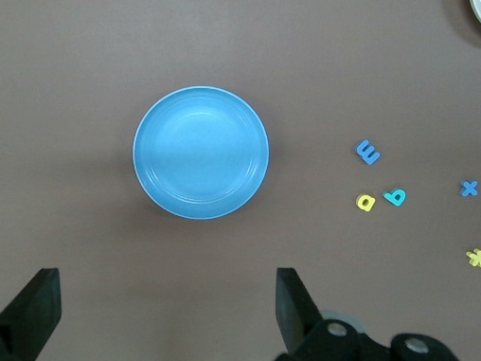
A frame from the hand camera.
Before the grasp: does the blue plate at (201, 148) fit within a 0.08 m grip aperture? -> No
Please report the distance between the lens and the blue plate at (201, 148). Answer in a sentence. -> It's 0.553 m away.
